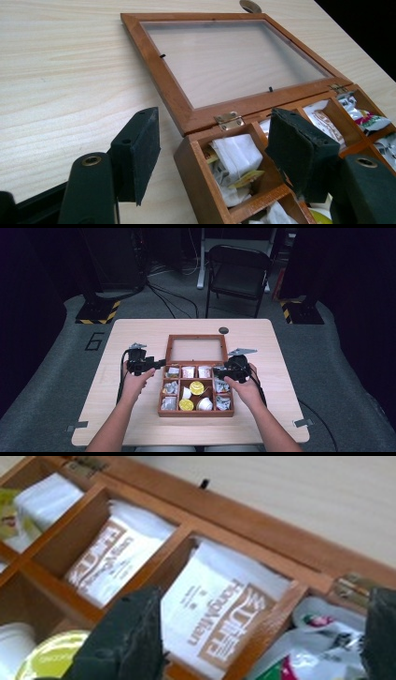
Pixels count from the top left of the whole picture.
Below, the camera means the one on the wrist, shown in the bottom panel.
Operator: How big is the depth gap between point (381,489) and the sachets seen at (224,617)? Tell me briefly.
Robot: About 0.073 meters.
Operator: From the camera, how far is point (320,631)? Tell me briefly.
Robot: It's roughly 0.161 meters from the lens.
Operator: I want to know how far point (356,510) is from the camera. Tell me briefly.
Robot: Its depth is about 0.249 meters.
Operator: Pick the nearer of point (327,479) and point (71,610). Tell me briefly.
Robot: Pretty sure it's point (71,610).
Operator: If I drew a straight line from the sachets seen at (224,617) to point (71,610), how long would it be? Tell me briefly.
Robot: Roughly 0.070 meters.
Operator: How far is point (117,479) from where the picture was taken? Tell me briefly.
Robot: Its depth is about 0.238 meters.
